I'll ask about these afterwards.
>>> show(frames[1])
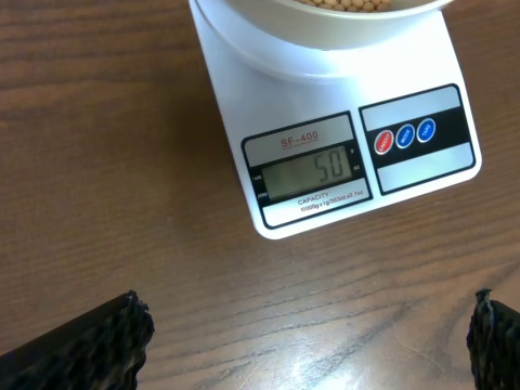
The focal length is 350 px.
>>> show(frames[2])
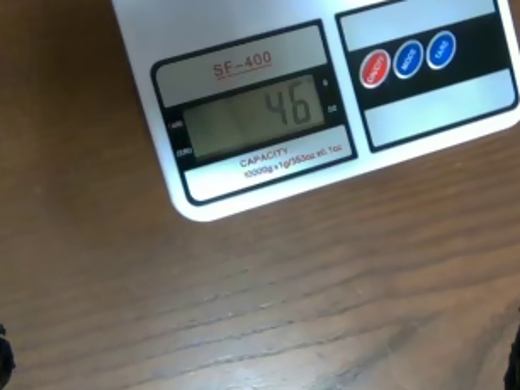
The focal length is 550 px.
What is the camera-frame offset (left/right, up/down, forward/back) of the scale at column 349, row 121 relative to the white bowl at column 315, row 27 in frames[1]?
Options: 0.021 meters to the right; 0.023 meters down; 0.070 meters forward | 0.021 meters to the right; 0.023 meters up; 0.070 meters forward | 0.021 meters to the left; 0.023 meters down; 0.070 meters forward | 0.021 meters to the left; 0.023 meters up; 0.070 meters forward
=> 0.021 meters to the right; 0.023 meters down; 0.070 meters forward
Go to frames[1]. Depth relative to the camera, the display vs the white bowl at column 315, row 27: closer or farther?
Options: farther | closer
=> farther
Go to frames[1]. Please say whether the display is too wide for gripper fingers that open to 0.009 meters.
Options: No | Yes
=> Yes
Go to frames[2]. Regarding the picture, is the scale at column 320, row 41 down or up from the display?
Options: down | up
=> up
